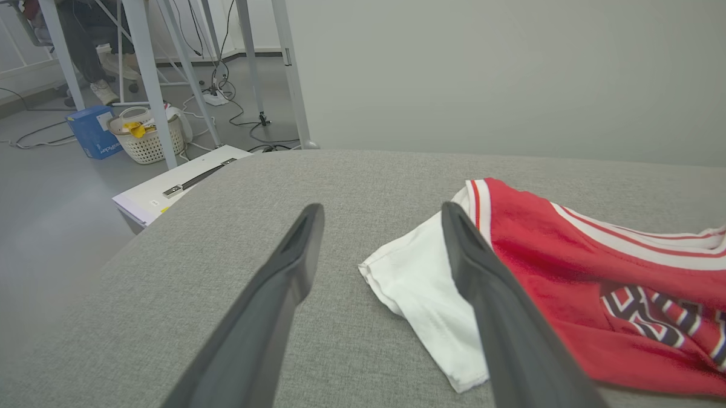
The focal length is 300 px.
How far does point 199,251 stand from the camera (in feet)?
0.85

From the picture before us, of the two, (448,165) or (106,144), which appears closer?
(448,165)

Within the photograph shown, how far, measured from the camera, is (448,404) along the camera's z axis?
0.15 meters

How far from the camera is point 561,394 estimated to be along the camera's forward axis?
0.163 ft

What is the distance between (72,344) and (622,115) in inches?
29.06

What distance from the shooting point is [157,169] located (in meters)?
1.05

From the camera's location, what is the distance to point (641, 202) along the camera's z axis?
10.32 inches

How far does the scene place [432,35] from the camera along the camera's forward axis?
47.6 centimetres

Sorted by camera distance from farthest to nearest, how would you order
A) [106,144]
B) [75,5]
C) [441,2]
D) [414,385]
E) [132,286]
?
[75,5] > [106,144] > [441,2] > [132,286] > [414,385]

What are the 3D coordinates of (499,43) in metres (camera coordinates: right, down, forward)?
(0.222, -0.261, 0.458)

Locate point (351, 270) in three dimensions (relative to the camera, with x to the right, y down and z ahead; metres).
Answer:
(-0.008, 0.050, 0.223)

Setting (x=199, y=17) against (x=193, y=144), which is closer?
(x=193, y=144)

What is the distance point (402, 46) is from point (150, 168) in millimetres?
1028

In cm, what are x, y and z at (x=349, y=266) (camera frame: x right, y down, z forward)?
(-0.9, 4.7, 22.6)

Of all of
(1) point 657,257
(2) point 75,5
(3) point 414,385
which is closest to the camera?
(3) point 414,385

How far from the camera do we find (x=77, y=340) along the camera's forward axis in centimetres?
20.0

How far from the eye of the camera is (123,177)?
1050mm

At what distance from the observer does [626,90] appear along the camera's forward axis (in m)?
0.45

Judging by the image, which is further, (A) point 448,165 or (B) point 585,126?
(B) point 585,126

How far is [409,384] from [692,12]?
0.61m

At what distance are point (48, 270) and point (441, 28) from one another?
41.91 inches

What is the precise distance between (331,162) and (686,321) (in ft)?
1.09
